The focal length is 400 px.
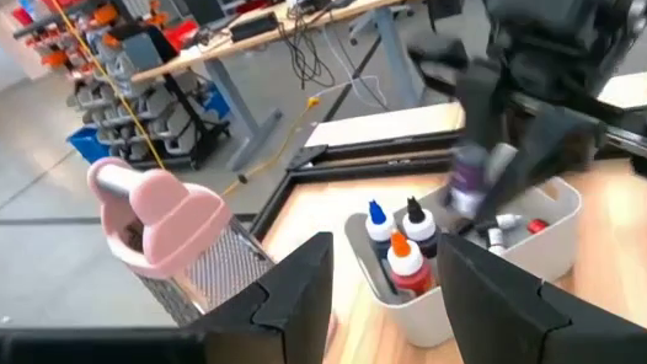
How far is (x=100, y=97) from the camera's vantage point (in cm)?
294.1

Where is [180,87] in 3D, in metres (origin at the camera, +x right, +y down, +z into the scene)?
(-1.010, -0.666, 2.898)

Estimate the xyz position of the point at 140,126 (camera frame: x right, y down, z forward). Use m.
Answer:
(-1.255, -0.386, 2.837)

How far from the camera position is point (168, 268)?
0.961 feet

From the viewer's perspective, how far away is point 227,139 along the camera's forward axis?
3.231m

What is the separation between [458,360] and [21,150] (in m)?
5.968

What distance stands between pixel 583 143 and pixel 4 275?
359.6 cm

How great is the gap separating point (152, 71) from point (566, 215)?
8.278ft

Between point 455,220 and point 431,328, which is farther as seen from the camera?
point 455,220

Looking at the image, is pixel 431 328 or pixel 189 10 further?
pixel 189 10

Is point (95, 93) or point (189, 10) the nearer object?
point (95, 93)

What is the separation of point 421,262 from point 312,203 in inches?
11.99

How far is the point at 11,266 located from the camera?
115.44 inches

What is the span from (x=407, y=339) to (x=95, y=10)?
2.805 m

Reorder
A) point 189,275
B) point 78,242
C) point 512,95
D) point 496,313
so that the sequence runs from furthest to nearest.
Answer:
point 78,242
point 189,275
point 512,95
point 496,313

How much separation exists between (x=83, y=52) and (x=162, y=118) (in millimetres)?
635

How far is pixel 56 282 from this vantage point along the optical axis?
8.236 ft

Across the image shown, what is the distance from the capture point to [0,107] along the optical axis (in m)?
5.474

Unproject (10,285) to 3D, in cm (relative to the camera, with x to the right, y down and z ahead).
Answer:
(-203.8, 67.2, 272.4)

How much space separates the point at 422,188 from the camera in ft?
1.734

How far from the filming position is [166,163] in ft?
10.077

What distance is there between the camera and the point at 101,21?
2.494m

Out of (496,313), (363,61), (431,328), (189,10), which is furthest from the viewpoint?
(189,10)
